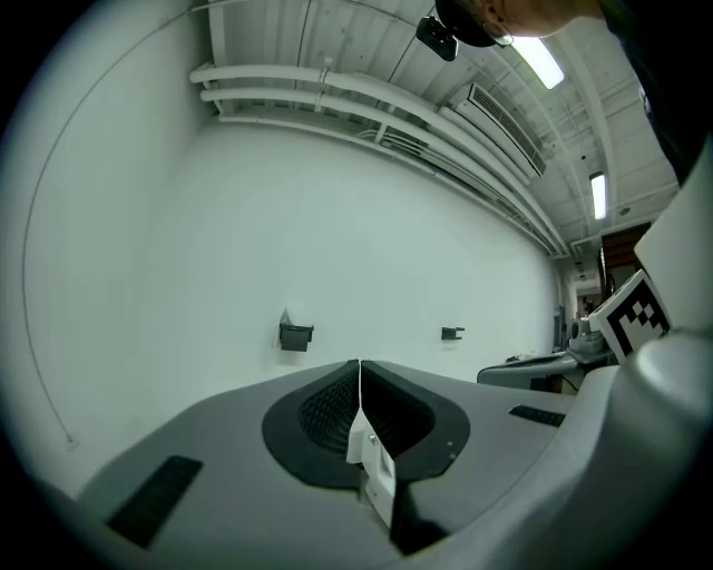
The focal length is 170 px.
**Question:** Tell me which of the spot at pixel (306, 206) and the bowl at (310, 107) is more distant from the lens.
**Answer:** no bowl visible

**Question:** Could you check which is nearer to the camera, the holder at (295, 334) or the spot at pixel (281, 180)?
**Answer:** holder at (295, 334)

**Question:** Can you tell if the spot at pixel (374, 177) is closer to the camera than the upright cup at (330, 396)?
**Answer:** not in frame

